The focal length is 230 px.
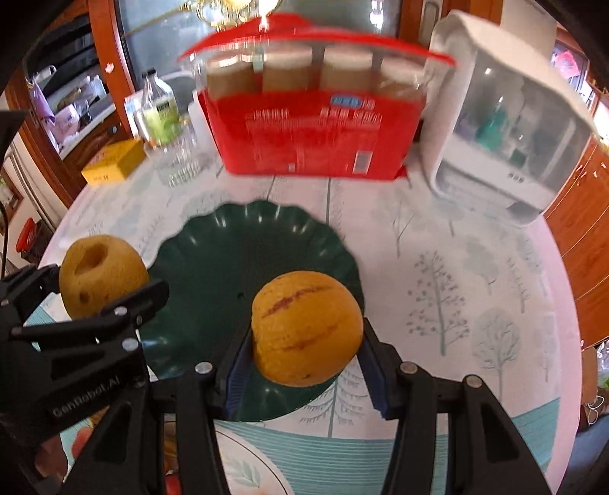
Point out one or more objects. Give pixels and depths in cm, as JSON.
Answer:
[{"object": "orange-yellow striped melon", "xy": [306, 328], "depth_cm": 9.1}]

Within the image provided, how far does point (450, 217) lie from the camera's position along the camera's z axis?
0.297 metres

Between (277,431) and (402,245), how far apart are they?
0.251 m

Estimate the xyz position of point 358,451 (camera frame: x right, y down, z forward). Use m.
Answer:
(0.049, 0.176, 0.159)

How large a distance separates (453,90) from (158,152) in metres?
0.435

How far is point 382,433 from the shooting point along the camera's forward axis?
0.167 metres

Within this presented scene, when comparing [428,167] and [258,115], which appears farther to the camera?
[428,167]

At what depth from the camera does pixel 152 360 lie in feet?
0.584

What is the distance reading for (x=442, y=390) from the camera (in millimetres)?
64

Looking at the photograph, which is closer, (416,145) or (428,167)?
(428,167)

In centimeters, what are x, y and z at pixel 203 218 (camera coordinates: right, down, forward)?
(-12.7, -5.3, 26.6)

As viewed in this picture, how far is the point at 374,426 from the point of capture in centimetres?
17.2

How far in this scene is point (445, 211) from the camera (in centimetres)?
30.2

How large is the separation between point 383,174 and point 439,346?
0.249m

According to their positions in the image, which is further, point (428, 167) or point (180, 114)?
point (180, 114)

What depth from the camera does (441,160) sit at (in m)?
0.261

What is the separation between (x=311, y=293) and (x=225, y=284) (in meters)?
0.167

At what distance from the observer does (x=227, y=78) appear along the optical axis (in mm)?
189
